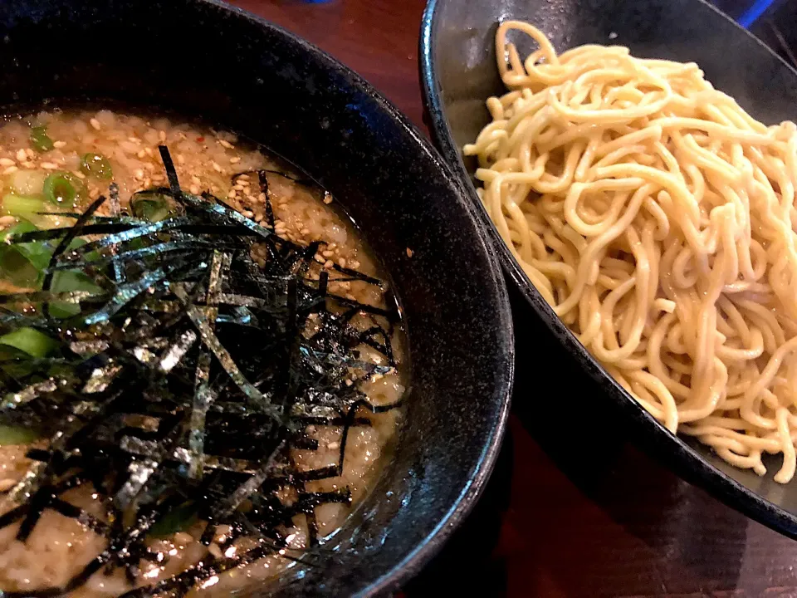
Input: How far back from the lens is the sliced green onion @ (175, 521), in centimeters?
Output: approximately 20.5 centimetres
